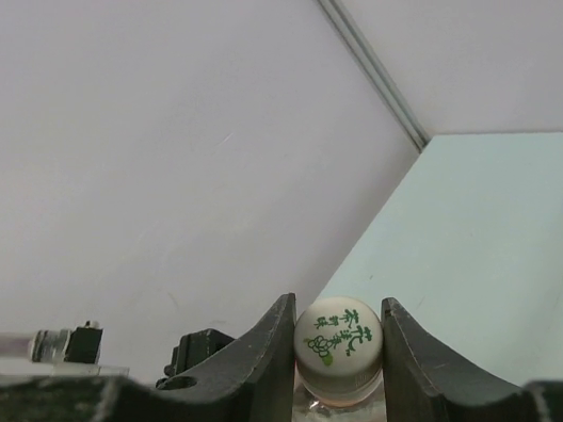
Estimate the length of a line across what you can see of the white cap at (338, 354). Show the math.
Physical span ≈ 3.2 cm
Edges: (338, 297), (338, 401)
Span in the image = 401 - 297 = 104 px
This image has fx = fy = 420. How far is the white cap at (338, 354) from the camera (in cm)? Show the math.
Depth = focal length × physical span / span in the image = 420 × 3.2 / 104 = 12.9 cm
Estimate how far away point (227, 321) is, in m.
0.825
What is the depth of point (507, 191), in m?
0.714
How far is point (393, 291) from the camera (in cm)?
73.9
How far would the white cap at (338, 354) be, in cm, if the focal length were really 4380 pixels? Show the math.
Depth = focal length × physical span / span in the image = 4380 × 3.2 / 104 = 134.8 cm
